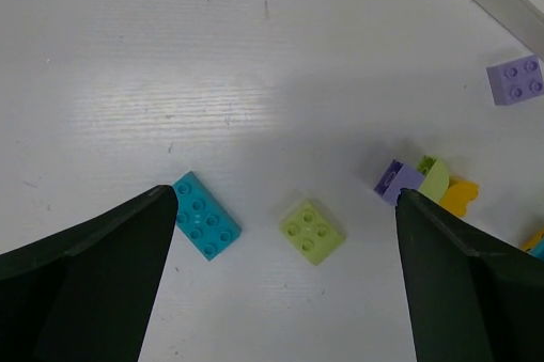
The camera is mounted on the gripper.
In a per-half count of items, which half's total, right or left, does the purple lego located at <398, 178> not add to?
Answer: left
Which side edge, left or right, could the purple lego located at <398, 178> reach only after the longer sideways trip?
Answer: left
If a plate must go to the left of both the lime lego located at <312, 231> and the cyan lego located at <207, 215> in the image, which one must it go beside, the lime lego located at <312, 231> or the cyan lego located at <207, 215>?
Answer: the cyan lego
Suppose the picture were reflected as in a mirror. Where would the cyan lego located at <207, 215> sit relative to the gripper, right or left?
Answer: right
